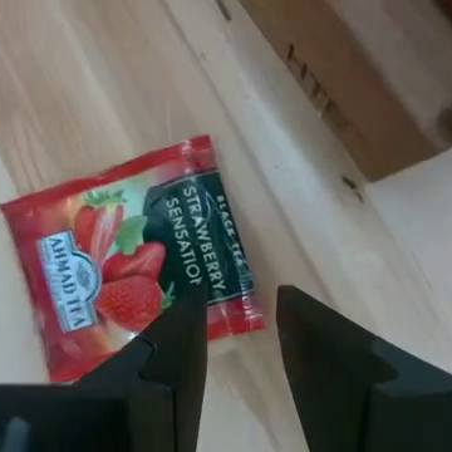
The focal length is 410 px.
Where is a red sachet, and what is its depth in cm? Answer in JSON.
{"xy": [124, 234], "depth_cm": 13.7}
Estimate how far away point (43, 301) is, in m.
0.139
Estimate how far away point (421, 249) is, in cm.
13.1
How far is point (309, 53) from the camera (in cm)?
11.5
